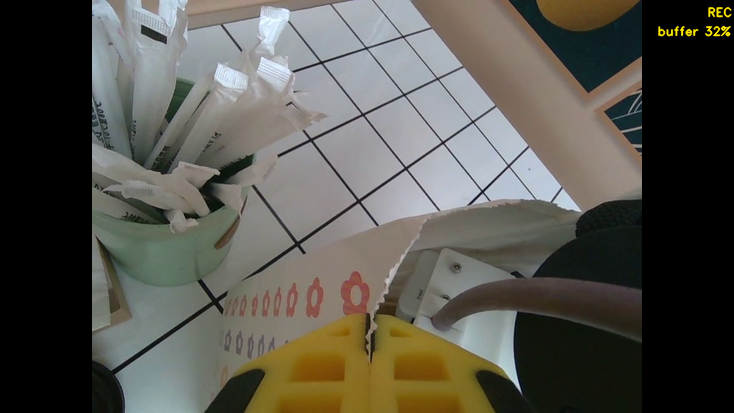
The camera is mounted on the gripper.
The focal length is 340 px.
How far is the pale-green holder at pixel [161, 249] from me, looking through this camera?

Somewhere near 21.2 cm.

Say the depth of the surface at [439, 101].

Looks like 58.2 cm.

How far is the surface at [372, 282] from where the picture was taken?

The depth is 10.0 cm.

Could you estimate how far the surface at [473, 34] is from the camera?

Depth: 67.8 cm.

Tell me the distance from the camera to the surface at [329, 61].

Estimated at 50.5 cm.

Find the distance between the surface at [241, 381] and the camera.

Depth: 6.1 cm.

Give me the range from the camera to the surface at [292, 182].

40.0 cm from the camera.

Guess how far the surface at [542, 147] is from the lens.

Roughly 69.0 cm.

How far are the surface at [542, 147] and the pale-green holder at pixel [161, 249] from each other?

approx 70.1 cm

